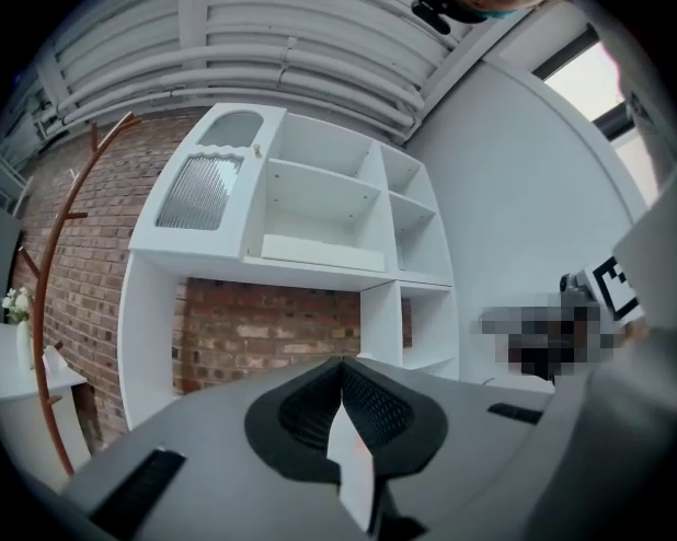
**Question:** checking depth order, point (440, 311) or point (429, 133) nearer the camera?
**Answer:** Point (440, 311)

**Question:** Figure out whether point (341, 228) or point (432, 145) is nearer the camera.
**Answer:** Point (341, 228)

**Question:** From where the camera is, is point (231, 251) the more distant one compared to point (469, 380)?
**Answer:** No

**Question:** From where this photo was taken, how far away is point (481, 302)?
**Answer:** 68.7 cm

